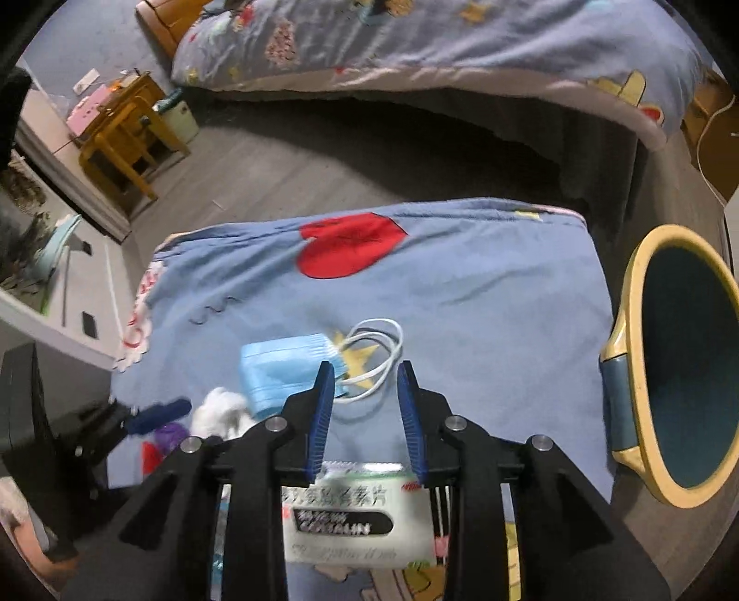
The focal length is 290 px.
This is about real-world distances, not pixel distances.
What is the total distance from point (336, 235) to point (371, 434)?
0.522 feet

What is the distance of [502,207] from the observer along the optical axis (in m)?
0.218

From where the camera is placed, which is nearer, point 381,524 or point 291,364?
point 381,524

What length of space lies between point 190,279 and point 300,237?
142 mm

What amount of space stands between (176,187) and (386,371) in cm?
114.3

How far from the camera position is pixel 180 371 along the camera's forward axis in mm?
233

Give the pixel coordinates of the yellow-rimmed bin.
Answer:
(633, 370)

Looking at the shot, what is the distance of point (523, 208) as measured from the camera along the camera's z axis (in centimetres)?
21.4

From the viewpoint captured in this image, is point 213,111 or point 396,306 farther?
point 213,111

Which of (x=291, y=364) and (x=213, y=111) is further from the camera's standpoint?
(x=213, y=111)

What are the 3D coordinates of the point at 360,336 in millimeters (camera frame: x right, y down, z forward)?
(-3, 25, 207)

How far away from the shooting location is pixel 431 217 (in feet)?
0.739

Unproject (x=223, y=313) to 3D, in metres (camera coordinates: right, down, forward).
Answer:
(-0.135, 0.010, 0.246)

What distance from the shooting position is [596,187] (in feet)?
0.989

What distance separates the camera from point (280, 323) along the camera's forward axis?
0.751 feet

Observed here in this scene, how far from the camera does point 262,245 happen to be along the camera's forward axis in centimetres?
25.1

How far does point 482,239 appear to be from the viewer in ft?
0.688

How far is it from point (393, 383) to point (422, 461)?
0.121m
